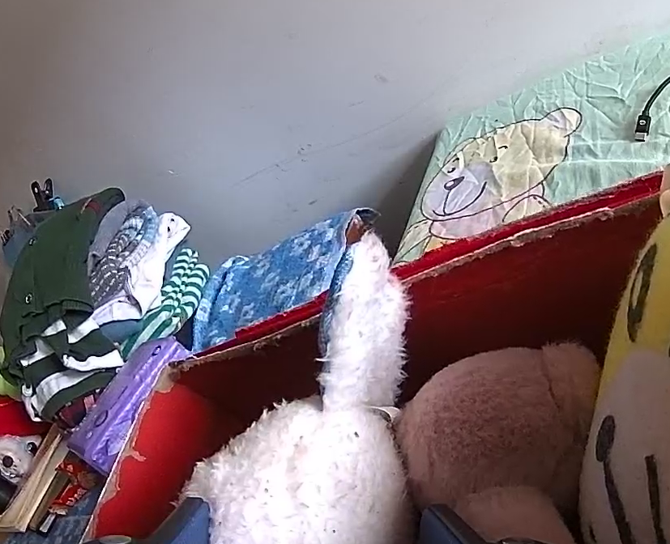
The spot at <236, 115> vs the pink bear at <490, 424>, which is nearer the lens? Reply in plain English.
Of the pink bear at <490, 424> and the spot at <236, 115>, the one nearer the lens is the pink bear at <490, 424>.
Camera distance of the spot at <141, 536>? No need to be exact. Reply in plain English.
Measured from the camera, the spot at <141, 536> is 241 mm away.
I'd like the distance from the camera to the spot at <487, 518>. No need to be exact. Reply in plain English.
The distance between the lens and the spot at <487, 518> is 131 mm.
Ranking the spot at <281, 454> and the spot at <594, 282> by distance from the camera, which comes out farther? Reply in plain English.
Of the spot at <281, 454> and the spot at <594, 282>, the camera is farther from the spot at <594, 282>.
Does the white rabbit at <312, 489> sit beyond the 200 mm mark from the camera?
No
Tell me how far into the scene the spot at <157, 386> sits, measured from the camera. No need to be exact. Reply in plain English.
The spot at <157, 386> has a depth from the camera of 277 mm.
